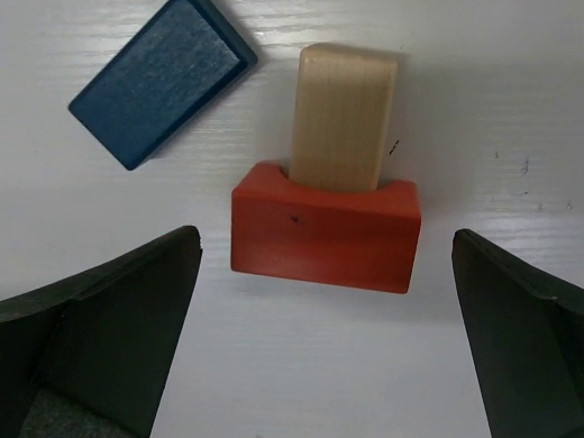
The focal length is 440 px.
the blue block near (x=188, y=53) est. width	0.029 metres.
